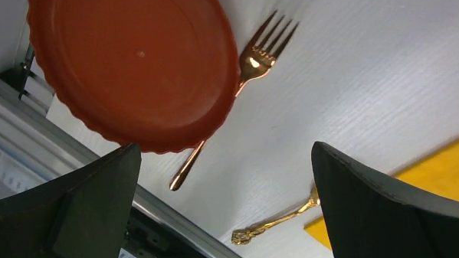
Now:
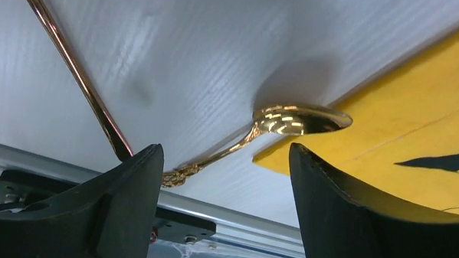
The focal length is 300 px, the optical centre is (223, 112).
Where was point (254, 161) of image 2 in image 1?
[304, 228]
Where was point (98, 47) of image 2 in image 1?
[241, 137]
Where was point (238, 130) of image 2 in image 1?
[300, 201]
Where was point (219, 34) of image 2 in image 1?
[304, 141]
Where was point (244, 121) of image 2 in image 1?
[305, 195]
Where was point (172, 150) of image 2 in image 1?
[252, 210]
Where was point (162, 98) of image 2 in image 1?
[262, 171]
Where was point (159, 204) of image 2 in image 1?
out of view
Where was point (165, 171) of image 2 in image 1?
[239, 228]
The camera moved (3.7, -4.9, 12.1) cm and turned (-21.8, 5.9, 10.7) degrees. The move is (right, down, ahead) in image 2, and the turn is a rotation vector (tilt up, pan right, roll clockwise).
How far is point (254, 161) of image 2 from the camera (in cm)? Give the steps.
Same point in image 1: (304, 228)
Lens distortion: small
With the camera's turn undone = (304, 228) rotated by (21.8, -5.9, -10.7) degrees = (276, 95)
Disparity in y = 95 − 161 = -66 px
Pixels from centre = 95 − 112 = -17 px
Depth = (focal length × move down − pixels from centre × move ahead) / disparity = (300 × (-4.9) − (-17) × 12.1) / (-66) = (-1470 − (-205.7)) / (-66) = -1264.3 / (-66) = 19.2 cm
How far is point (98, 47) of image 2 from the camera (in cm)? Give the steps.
Same point in image 1: (241, 137)
Lens distortion: small
With the camera's turn undone = (241, 137) rotated by (21.8, -5.9, -10.7) degrees = (203, 20)
Disparity in x = 203 − 98 = 105 px
Pixels from centre = 203 − 223 = -20 px
Depth = (focal length × move right − pixels from centre × move ahead) / disparity = (300 × 3.7 − (-20) × 12.1) / 105 = (1110 − (-242)) / 105 = 1352 / 105 = 12.9 cm
